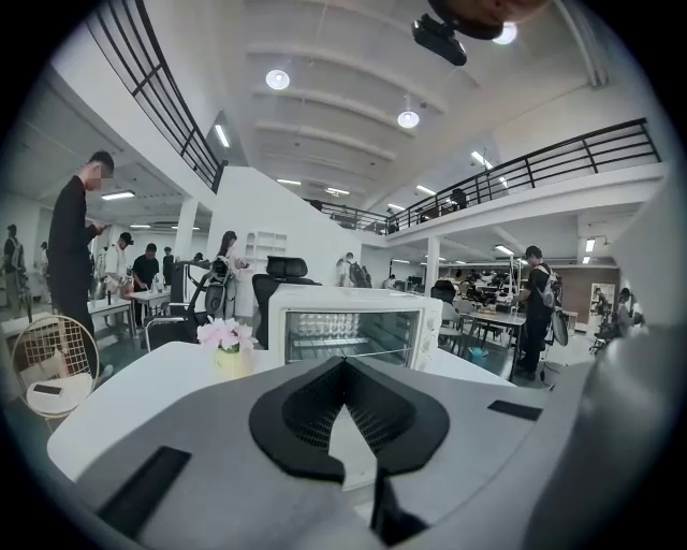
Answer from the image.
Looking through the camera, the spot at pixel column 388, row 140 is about 5.04 m away.
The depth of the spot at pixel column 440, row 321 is 0.40 m.
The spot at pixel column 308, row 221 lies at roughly 4.08 m from the camera.
